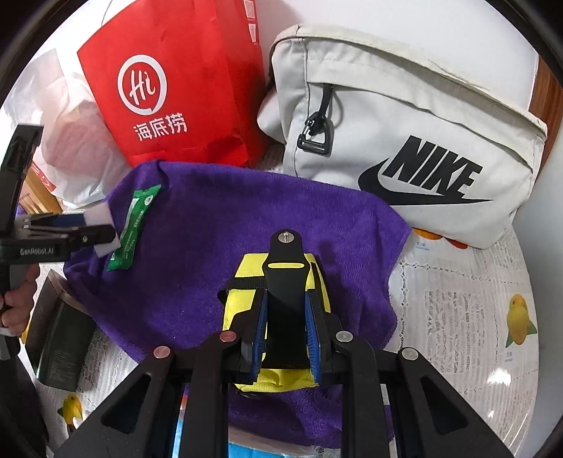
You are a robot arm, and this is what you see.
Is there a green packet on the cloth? Yes, there is a green packet on the left side of the cloth.
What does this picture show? It shows a black gripper over a yellow item on a purple cloth, with a red bag and a pale Nike bag behind.
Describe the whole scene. A purple cloth is spread on a table whose pale covering has a fruit pattern, and a black gripper reaches toward a yellow item on the cloth. Behind it are a red bag with white lettering and a light-coloured Nike bag. On the left are a green packet, a dark box and part of a second gripper with a hand near it.
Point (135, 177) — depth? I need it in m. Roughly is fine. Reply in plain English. Depth: 0.26 m.
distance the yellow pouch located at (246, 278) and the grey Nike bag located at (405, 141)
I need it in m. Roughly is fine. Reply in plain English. approx 0.17 m
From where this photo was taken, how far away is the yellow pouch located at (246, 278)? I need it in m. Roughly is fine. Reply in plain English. Depth: 0.16 m.
